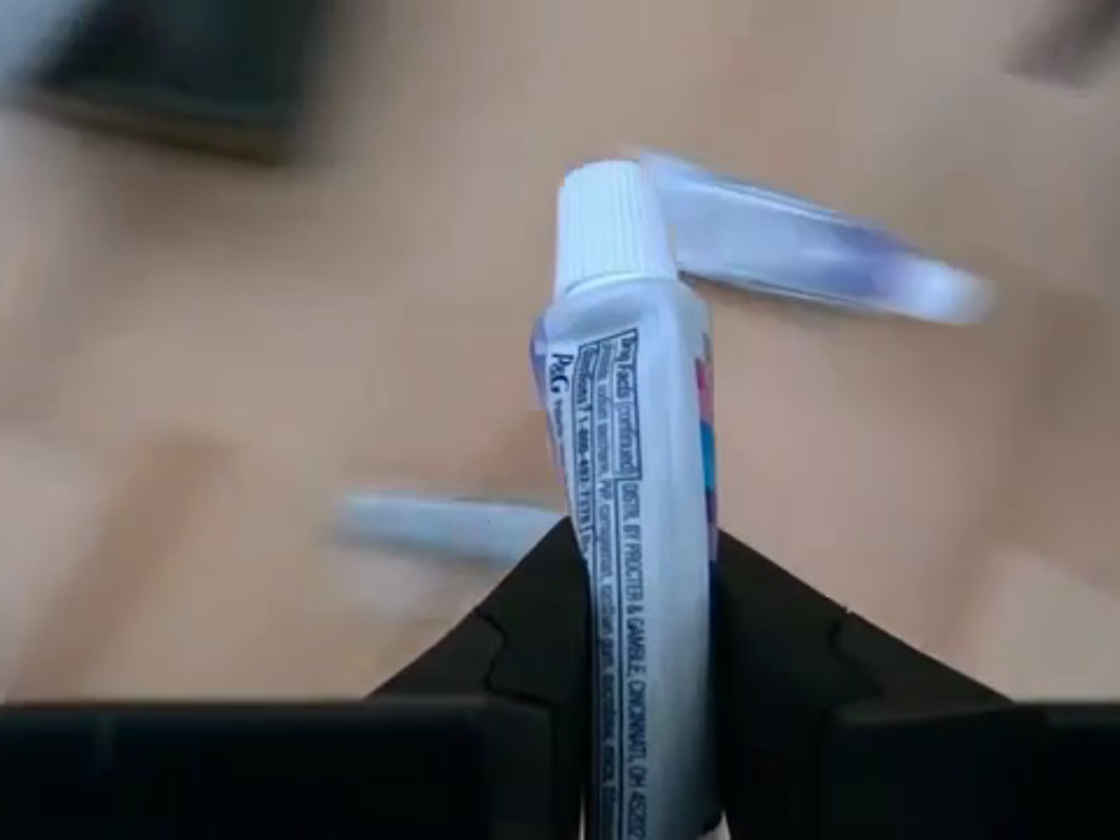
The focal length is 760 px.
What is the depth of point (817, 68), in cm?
23.2
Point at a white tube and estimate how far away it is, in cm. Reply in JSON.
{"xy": [624, 325], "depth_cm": 9.0}
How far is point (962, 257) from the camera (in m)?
0.226
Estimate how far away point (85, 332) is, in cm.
20.8
